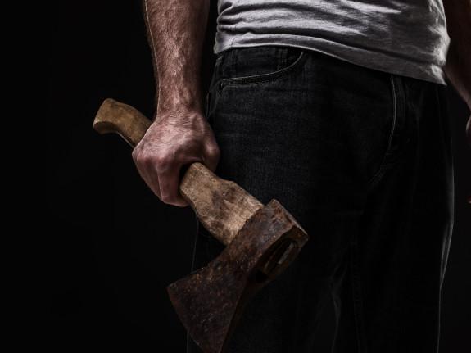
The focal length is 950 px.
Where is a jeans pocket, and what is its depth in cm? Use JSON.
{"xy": [258, 64], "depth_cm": 148.7}
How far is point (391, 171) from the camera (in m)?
1.611
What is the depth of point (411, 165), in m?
1.640
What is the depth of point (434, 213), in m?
1.714
